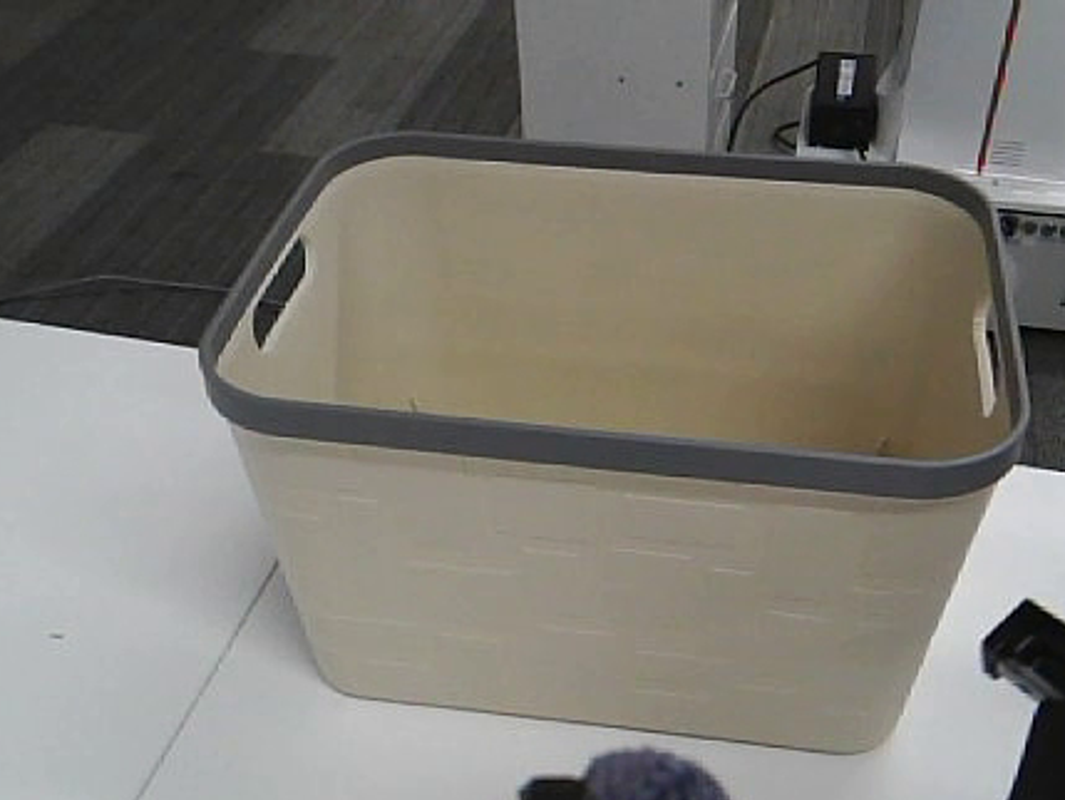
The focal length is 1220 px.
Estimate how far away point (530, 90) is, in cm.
211.1
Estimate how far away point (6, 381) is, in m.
0.865
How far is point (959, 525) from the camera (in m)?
0.514
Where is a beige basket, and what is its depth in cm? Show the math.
Position in the image: (621, 448)
Edges: (219, 414), (1012, 468)
Span in the image = √((1012 − 219)² + (468 − 414)²) = 795 px
Real span ≈ 33.2 cm
Distance = focal length × real span / span in the image = 1220 × 33.2 / 795 = 50.9 cm
